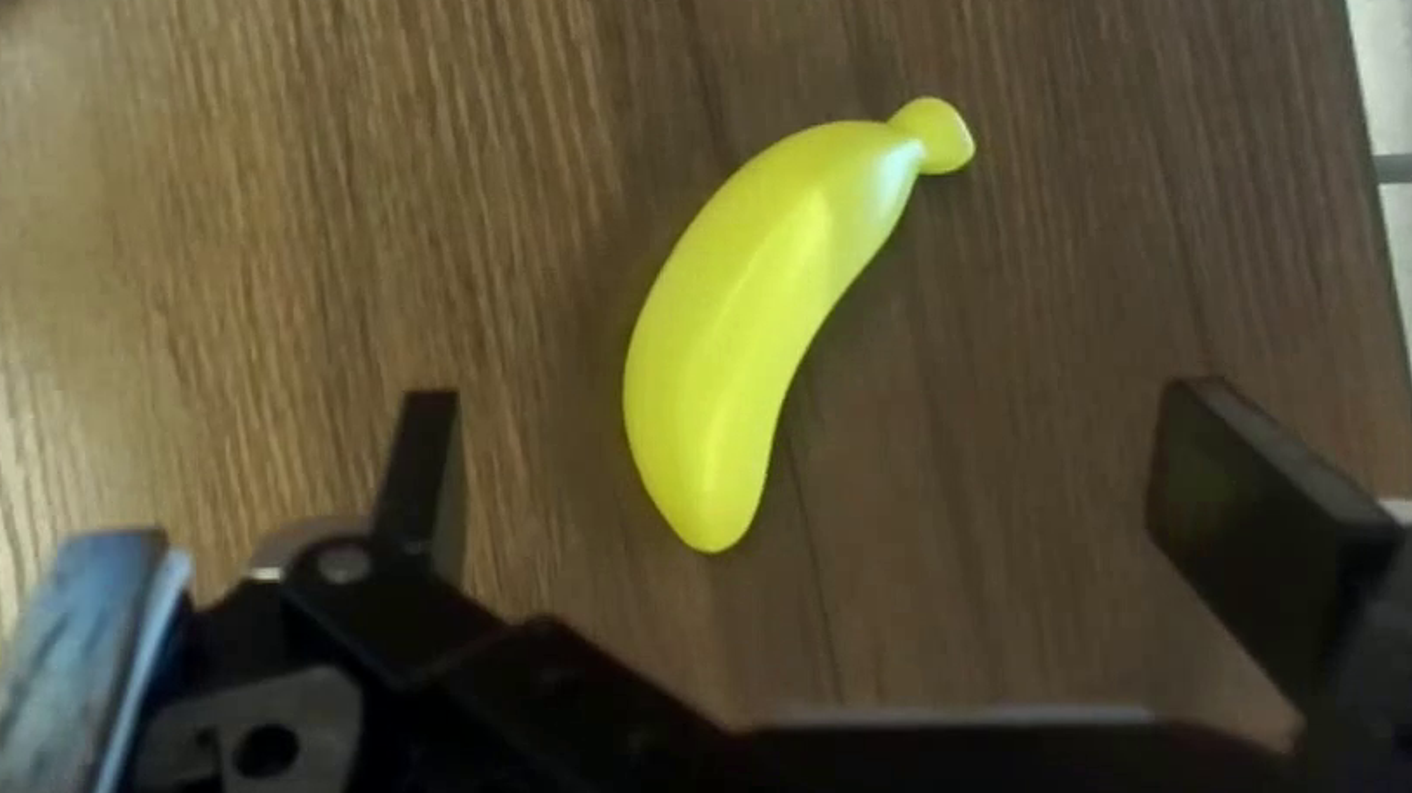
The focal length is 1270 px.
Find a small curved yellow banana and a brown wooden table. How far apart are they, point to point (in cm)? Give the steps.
Small curved yellow banana: pixel (752, 309), depth ≈ 25.6 cm
Brown wooden table: pixel (256, 103), depth ≈ 24.9 cm
Difference across the image ≈ 10.6 cm
Depth difference = 25.6 − 24.9 = 0.7 cm
Straight-line distance = √(difference across the image² + depth difference²) = √(10.6² + 0.7²) = 10.6 cm
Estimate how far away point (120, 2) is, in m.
0.239
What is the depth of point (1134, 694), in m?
0.315
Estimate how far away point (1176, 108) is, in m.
0.314
